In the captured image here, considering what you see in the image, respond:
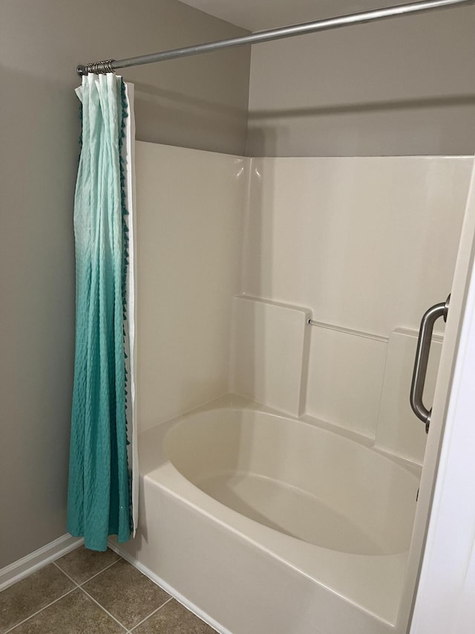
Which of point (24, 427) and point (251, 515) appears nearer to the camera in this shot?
point (24, 427)

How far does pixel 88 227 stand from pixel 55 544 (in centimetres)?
132

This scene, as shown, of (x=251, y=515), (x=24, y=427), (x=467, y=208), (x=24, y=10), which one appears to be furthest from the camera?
(x=251, y=515)

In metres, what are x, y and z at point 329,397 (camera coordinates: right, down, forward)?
(0.43, 0.38, 2.41)

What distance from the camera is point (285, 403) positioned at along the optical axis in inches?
99.6

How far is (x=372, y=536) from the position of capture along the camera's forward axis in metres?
2.14

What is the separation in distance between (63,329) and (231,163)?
3.61ft

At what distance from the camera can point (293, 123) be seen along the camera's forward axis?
2.39 meters

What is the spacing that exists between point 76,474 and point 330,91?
1918mm

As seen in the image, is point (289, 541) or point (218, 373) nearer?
point (289, 541)

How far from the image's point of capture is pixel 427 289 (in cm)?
204

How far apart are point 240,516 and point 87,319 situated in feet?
2.85

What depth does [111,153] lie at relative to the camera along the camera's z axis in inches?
66.8

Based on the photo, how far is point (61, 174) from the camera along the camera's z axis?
72.1 inches

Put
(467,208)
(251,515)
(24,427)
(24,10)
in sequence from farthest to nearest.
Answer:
(251,515), (24,427), (24,10), (467,208)

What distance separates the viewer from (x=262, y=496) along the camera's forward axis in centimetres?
240

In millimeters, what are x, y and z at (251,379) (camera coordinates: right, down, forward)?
(75, 322, 2652)

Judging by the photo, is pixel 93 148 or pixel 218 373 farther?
pixel 218 373

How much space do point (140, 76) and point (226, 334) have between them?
1250 mm

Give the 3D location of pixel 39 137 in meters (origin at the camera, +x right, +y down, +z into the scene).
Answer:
(-0.67, -0.61, 1.75)

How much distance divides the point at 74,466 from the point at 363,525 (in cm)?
122

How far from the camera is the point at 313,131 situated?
7.66 ft

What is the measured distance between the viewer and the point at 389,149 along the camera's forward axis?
213cm
